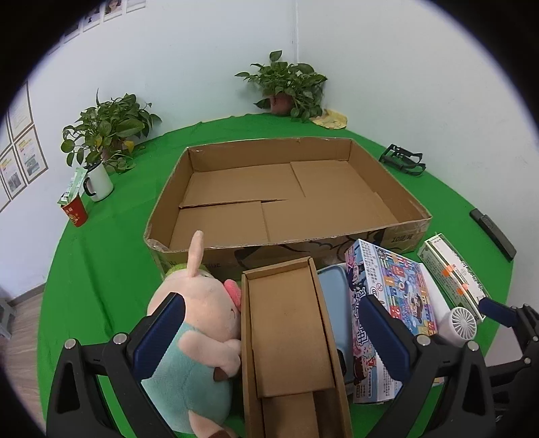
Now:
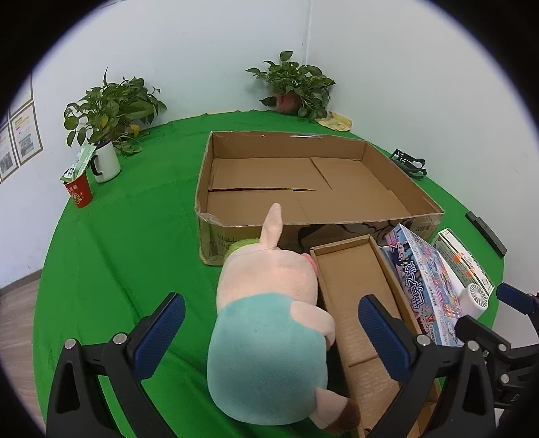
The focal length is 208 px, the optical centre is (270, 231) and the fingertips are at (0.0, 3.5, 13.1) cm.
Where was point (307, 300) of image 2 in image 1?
[206, 329]
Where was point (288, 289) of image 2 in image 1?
[189, 318]
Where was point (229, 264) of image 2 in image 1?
[157, 289]
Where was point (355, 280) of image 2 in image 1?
[282, 309]
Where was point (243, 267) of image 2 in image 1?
[161, 293]
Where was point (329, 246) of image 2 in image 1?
[261, 270]
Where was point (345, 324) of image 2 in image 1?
[263, 354]
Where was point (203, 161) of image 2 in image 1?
[167, 182]
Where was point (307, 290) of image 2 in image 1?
[207, 320]
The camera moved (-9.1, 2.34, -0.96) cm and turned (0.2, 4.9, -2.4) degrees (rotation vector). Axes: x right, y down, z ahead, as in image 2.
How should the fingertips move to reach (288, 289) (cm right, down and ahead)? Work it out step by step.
Same point in image 1: (189, 318)
Lens distortion: too large to triangulate
Depth ≈ 14.5 cm
Right of the camera = (x - centre x) * depth / focal length = (288 - 270) * 14.5 / 208 = 1.3 cm
Down from the camera = (y - centre y) * depth / focal length = (289 - 231) * 14.5 / 208 = 4.0 cm
Offset = (right, down, depth) - fingertips = (1.3, 4.0, 14.5) - (0.0, 3.5, 13.1) = (1.3, 0.5, 1.4) cm
Between the fingers? maybe
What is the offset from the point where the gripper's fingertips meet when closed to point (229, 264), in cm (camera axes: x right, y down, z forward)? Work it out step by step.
Same point in image 1: (157, 289)
Lens distortion: too large to triangulate
Depth ≈ 17.0 cm
Right of the camera = (x - centre x) * depth / focal length = (229 - 270) * 17.0 / 208 = -3.4 cm
Down from the camera = (y - centre y) * depth / focal length = (264 - 231) * 17.0 / 208 = 2.7 cm
Offset = (right, down, depth) - fingertips = (-3.4, 2.7, 17.0) - (0.0, 3.5, 13.1) = (-3.4, -0.8, 3.9) cm
Between the fingers? no
